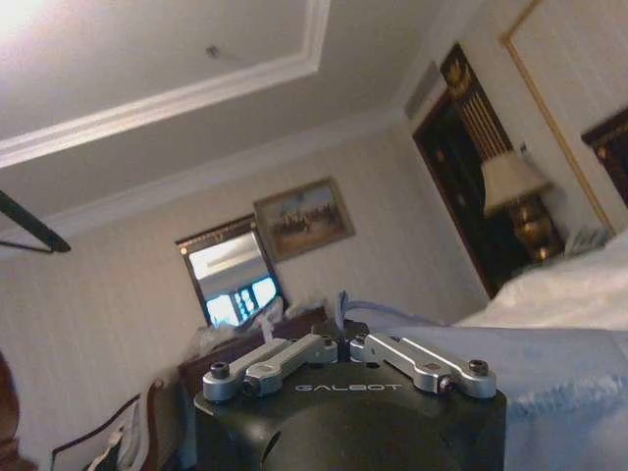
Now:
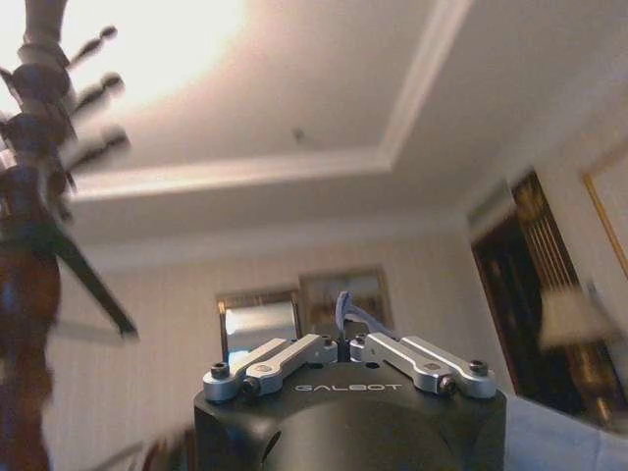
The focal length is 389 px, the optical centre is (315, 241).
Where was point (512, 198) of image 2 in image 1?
[443, 79]
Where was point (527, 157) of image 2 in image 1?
[452, 33]
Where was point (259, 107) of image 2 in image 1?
[161, 26]
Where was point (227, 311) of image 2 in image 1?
[191, 256]
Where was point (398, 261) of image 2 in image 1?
[347, 167]
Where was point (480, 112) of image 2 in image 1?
out of view
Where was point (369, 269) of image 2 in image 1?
[320, 181]
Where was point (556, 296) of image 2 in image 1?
[493, 163]
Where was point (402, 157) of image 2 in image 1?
[327, 56]
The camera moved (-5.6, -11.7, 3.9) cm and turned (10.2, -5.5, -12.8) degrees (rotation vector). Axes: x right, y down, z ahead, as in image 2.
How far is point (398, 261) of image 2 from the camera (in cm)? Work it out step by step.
Same point in image 1: (347, 167)
Lens distortion: small
Corrected for the turn = (347, 167) rotated by (-10.2, 5.5, 12.8) degrees = (392, 249)
Parallax in y = 249 - 261 = -12 px
Pixels from centre = 249 - 241 = 8 px
Depth = (focal length · move down - pixels from centre · move ahead) / parallax = (389 · (-11.7) - 8 · 3.9) / (-12) = (-4551.3 - 31.2) / (-12) = -4582.5 / (-12) = 381.9 cm
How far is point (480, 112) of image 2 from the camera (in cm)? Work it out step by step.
Same point in image 1: out of view, so can't triangulate
Depth ≈ 254.5 cm
